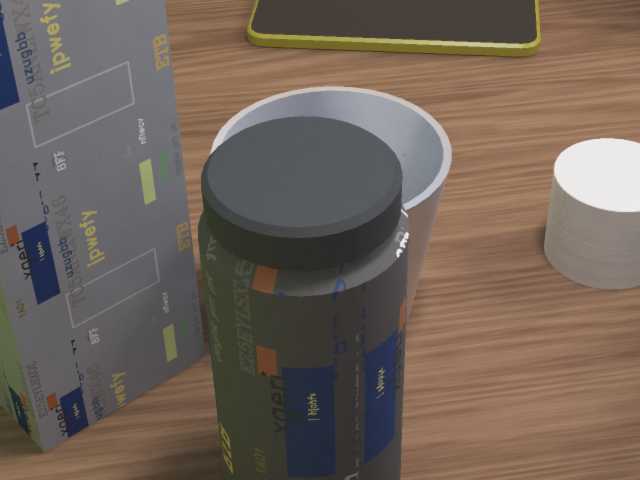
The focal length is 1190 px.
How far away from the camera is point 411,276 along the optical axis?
440mm

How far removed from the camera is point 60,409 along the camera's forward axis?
0.418m

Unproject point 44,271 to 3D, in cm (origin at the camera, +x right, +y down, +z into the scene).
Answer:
(-8.9, 1.0, 38.2)

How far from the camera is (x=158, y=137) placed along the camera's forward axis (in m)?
0.388

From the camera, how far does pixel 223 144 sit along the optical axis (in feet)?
1.100

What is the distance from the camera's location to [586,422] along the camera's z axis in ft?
1.411

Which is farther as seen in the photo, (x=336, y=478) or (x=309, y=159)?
(x=336, y=478)

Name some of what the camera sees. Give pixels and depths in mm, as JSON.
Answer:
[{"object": "jar", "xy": [306, 300], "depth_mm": 316}]

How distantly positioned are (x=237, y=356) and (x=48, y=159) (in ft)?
0.280

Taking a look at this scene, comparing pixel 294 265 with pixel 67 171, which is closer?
pixel 294 265

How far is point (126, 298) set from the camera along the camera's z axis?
16.29 inches

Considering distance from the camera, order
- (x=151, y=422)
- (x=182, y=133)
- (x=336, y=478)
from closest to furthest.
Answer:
(x=336, y=478), (x=151, y=422), (x=182, y=133)

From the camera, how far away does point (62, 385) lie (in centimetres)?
41.3

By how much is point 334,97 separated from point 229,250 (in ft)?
0.522

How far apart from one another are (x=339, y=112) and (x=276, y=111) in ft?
0.083

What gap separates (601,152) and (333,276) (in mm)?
211

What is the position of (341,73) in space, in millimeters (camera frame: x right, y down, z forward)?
(11, -87, 619)

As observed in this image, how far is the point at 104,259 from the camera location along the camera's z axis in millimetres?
398
